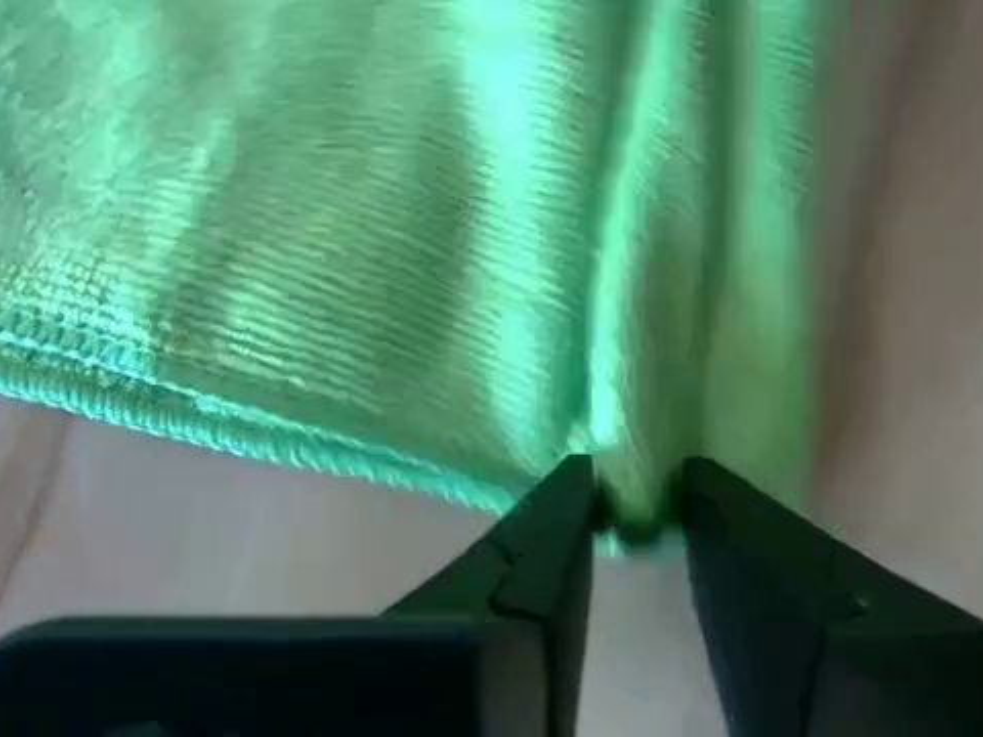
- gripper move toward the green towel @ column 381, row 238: Left: 2 inches / up: 2 inches / forward: 1 inch
